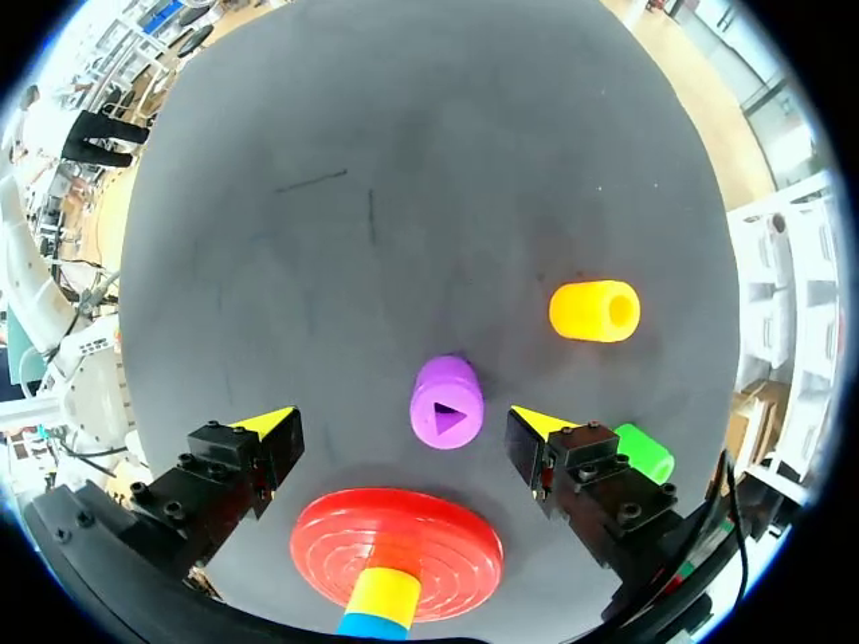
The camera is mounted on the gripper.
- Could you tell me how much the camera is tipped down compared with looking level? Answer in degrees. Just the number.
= 85
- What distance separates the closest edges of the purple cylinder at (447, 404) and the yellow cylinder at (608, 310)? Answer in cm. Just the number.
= 5.2
